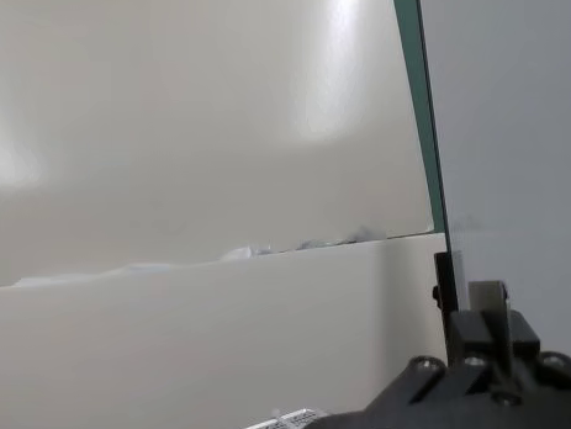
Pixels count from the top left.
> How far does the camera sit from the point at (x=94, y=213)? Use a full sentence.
The camera's distance to the point at (x=94, y=213) comes out to 1.35 m.
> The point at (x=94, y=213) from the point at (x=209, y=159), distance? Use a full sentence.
The 3D distance between the point at (x=94, y=213) and the point at (x=209, y=159) comes to 0.23 m.
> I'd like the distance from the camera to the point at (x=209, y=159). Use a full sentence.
Measured from the camera, the point at (x=209, y=159) is 1.35 m away.
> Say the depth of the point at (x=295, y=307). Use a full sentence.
From the viewpoint of this photo, the point at (x=295, y=307) is 1.11 m away.
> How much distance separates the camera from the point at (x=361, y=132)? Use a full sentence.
The point at (x=361, y=132) sits 1.34 m from the camera.
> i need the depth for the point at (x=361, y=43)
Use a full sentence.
From the viewpoint of this photo, the point at (x=361, y=43) is 1.38 m away.
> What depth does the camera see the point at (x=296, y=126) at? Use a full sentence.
From the look of it, the point at (x=296, y=126) is 1.35 m from the camera.
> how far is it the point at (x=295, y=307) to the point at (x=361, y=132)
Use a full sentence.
In the real scene, the point at (x=295, y=307) and the point at (x=361, y=132) are separated by 0.39 m, point to point.
